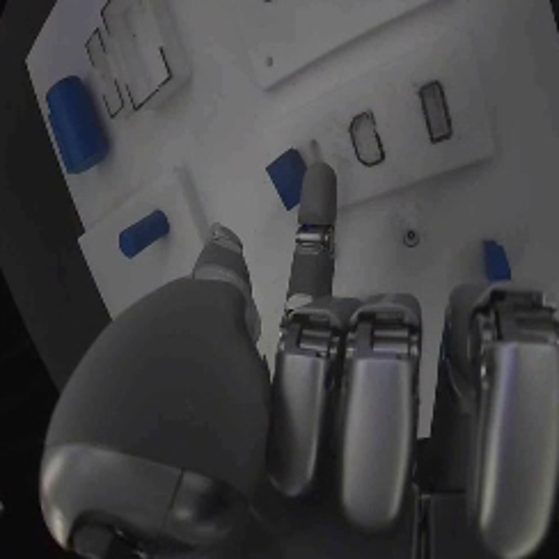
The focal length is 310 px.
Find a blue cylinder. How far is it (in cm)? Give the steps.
Pixel: (72, 115)
Endpoints: (59, 82), (91, 166)
Size in the image = √((91 - 59)² + (166 - 82)²) = 90 px
Physical size ≈ 6.1 cm
Distance = focal length × physical size / size in the image = 310 × 6.1 / 90 = 21.0 cm
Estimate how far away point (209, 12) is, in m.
0.16
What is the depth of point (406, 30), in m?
0.13
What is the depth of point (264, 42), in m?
0.15
